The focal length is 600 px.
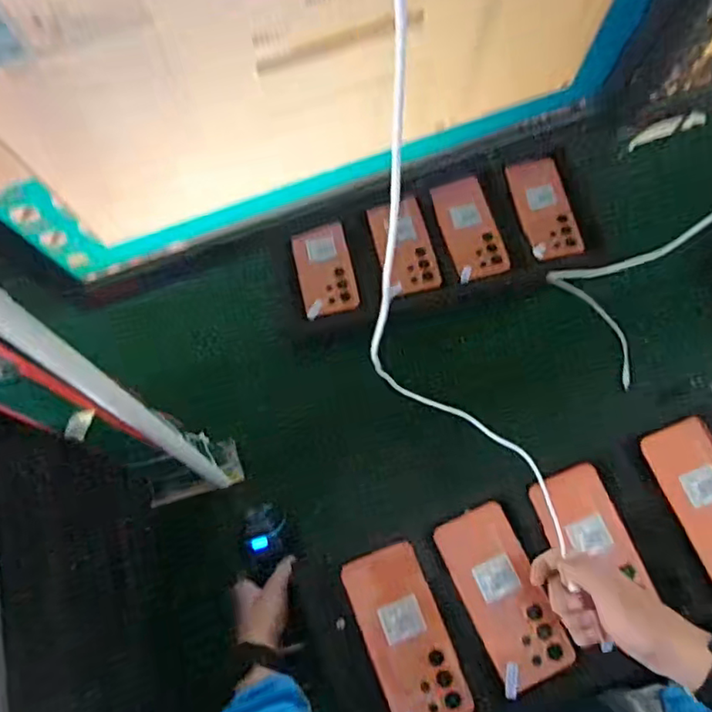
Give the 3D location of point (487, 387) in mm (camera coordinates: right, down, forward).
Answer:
(192, 47, 853)

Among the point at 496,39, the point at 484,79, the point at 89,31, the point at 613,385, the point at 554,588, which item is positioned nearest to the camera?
the point at 89,31

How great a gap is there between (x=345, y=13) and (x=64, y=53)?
105 mm

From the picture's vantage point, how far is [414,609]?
58.3 centimetres

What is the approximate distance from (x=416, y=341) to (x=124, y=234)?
0.576 metres

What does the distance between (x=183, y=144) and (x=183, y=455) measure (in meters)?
0.407

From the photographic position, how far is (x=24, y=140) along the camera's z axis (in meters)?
0.247

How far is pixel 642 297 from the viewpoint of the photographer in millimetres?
826

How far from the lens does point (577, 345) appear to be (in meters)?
0.829

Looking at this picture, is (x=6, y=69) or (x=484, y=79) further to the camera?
(x=484, y=79)

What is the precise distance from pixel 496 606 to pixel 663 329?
0.483 metres

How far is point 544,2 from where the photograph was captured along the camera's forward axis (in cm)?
28.7

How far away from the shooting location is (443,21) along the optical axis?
10.61 inches

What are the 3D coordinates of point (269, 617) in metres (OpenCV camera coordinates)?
(-0.089, 0.272, 0.609)

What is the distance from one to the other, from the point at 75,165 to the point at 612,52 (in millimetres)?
293

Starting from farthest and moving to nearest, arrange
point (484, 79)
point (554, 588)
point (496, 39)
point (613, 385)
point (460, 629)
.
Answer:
1. point (613, 385)
2. point (460, 629)
3. point (554, 588)
4. point (484, 79)
5. point (496, 39)

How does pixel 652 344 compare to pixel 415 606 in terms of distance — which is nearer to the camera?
pixel 415 606

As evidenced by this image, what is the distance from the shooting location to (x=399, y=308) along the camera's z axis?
2.856 feet

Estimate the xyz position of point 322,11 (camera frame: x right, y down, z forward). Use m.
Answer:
(-0.012, -0.134, 0.242)

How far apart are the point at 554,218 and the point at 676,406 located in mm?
323

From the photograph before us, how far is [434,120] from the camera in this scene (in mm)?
341

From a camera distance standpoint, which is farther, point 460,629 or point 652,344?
point 652,344

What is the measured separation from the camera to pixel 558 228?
0.876 meters
